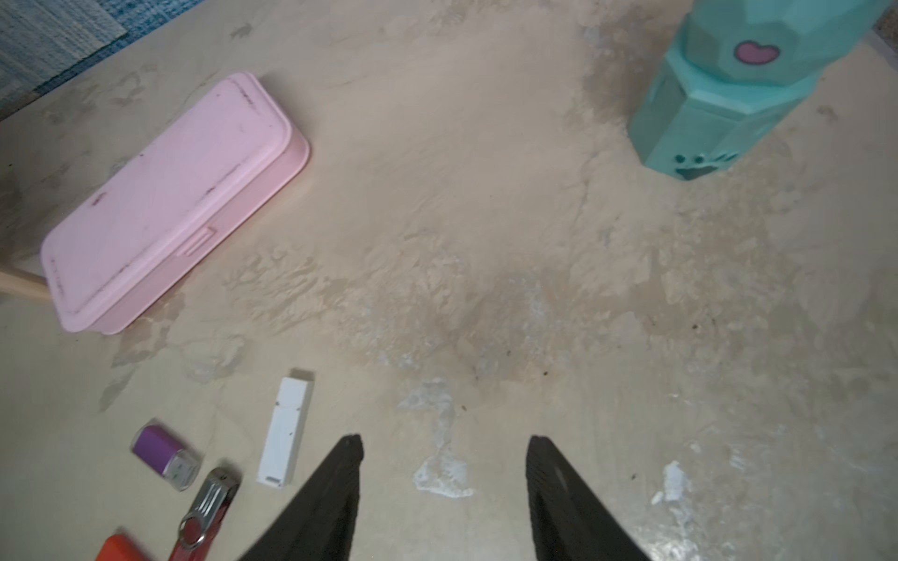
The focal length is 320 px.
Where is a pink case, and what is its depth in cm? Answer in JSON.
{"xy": [166, 209], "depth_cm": 21.9}
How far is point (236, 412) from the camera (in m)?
0.206
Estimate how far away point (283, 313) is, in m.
0.217
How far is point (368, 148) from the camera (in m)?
0.236
